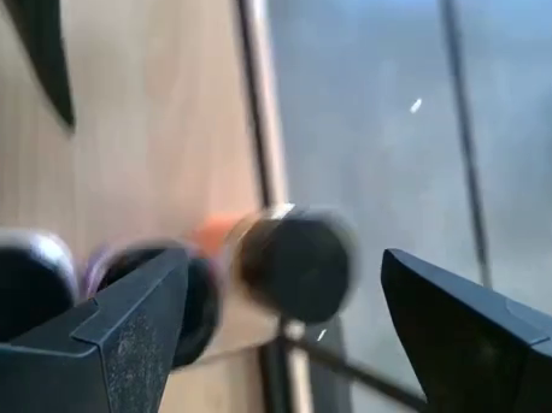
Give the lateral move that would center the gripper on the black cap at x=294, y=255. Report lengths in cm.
right: 0.6 cm
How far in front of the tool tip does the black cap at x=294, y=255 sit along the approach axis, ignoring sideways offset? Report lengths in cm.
3.3 cm
